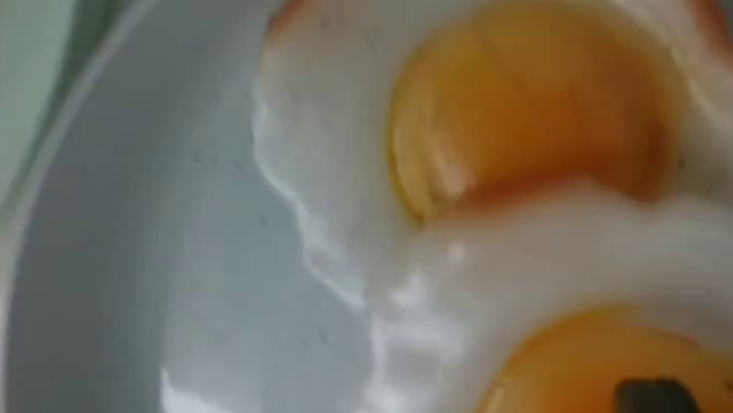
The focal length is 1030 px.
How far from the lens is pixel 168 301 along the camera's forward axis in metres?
0.176

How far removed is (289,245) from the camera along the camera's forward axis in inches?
6.56

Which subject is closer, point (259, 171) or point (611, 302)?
point (611, 302)

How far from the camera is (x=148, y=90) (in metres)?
0.160

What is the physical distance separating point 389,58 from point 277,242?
0.038 metres

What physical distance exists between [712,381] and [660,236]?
0.065ft

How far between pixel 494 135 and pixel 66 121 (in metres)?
0.065

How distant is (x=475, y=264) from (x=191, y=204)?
5.6cm

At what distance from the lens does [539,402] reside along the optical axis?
5.35 inches

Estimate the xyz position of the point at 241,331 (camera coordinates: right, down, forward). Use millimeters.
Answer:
(-21, 21, 173)

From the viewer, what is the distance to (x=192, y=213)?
17.1cm

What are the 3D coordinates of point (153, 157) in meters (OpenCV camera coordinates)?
(-0.034, -0.008, 0.167)

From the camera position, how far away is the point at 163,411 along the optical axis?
0.181m

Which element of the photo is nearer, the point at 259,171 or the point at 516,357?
the point at 516,357

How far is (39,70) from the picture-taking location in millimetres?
181

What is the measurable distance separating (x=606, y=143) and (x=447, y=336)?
34mm

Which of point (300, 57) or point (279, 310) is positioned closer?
point (300, 57)

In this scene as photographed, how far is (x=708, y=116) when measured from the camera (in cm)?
13.3

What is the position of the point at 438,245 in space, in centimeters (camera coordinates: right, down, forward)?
(1.0, 0.5, 13.8)

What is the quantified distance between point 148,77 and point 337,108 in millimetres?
30

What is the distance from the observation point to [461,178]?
0.141m
